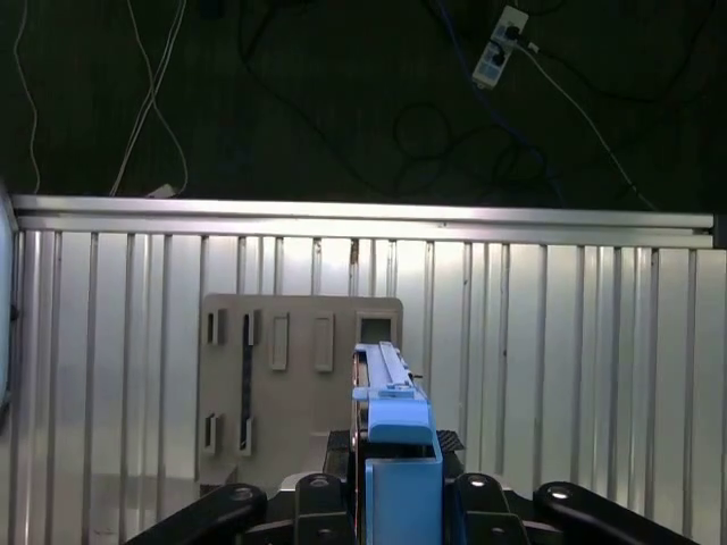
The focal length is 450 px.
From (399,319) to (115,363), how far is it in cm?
30.4

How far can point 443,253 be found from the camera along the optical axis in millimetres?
475

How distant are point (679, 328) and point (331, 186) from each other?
98.2 cm

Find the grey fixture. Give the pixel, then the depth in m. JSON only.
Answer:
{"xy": [298, 375], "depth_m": 0.465}

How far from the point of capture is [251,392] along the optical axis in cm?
46.6

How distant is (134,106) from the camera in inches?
51.62

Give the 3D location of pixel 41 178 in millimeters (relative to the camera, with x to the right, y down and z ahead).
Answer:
(-935, -289, 1306)

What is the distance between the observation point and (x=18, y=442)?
474mm

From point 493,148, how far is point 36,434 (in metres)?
1.23

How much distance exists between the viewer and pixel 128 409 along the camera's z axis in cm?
47.5

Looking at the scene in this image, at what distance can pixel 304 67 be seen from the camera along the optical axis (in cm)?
130.2

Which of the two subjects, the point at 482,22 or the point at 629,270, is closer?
the point at 629,270

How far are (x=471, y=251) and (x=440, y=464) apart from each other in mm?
374

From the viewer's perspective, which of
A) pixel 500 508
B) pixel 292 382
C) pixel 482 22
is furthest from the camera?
pixel 482 22

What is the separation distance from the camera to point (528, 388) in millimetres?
471

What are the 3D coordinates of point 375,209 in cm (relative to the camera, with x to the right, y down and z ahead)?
(1.5, -7.1, 47.4)

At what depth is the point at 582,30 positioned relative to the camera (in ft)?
4.25

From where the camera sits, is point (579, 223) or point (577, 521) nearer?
point (577, 521)
